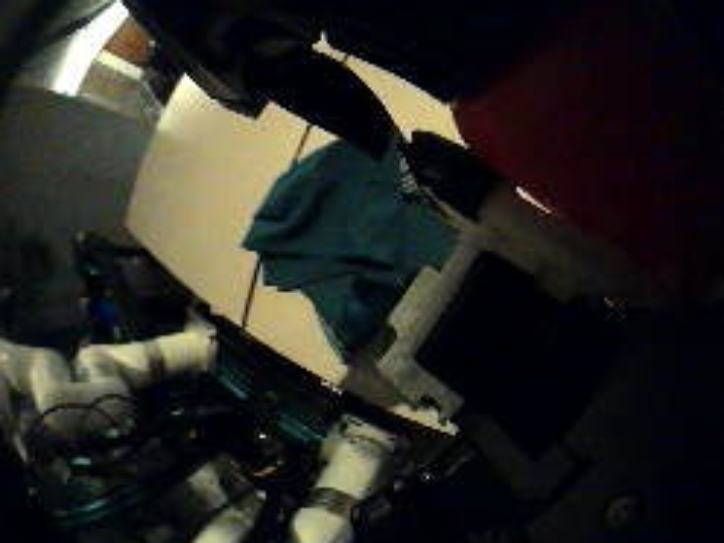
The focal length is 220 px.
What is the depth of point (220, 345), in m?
0.461
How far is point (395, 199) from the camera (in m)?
0.251
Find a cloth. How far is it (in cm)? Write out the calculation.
Location: (337, 235)
Edges: (297, 287), (398, 181)
Apparent size = sqrt((398 - 297)**2 + (287 - 181)**2) = 146 px
True size ~ 19.7 cm
Depth = focal length * true size / apparent size = 220 * 19.7 / 146 = 29.7 cm
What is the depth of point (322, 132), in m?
0.344
